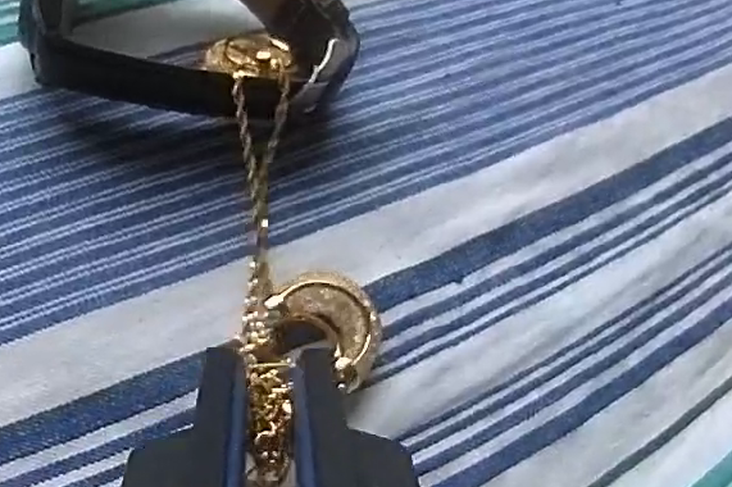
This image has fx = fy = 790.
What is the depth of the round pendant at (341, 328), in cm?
15.1
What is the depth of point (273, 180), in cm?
16.3
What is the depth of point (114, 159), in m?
0.159
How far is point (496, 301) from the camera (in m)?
0.157
